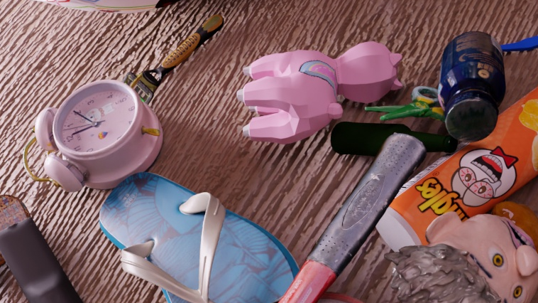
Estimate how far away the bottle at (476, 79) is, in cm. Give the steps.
Edge pixels: (472, 31), (472, 142)
Physical size ≈ 10.0 cm
Size in pixels = 142 - 31 = 111 px
Focal length ≈ 650 px
Distance = focal length × physical size / size in pixels = 650 × 10.0 / 111 = 58.6 cm
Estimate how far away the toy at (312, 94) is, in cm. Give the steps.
Edge pixels: (238, 100), (398, 79)
Physical size ≈ 16.1 cm
Size in pixels = √((398 - 238)² + (100 - 79)²) = 161 px
Distance = focal length × physical size / size in pixels = 650 × 16.1 / 161 = 65.0 cm
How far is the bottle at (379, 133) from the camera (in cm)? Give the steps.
Edge pixels: (330, 137), (458, 143)
Physical size ≈ 11.9 cm
Size in pixels = √((458 - 330)² + (143 - 137)²) = 128 px
Distance = focal length × physical size / size in pixels = 650 × 11.9 / 128 = 60.4 cm
